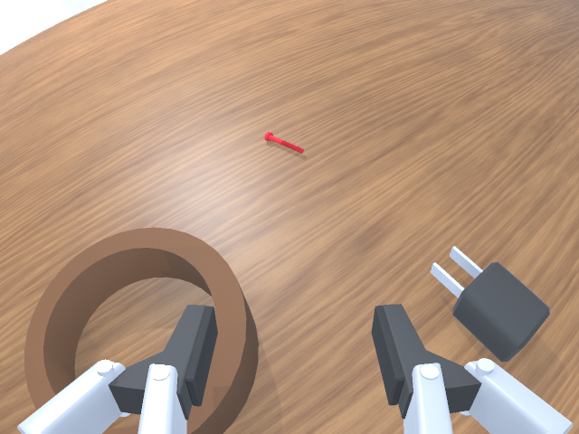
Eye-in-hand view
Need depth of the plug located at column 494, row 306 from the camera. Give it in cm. 12.3 centimetres
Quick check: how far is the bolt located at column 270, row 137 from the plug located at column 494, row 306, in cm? 15.5 centimetres
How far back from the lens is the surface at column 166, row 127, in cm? 25.4 centimetres
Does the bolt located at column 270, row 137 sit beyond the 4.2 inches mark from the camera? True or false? True
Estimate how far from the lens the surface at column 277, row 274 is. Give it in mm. 168 millimetres
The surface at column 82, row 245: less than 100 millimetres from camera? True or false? False
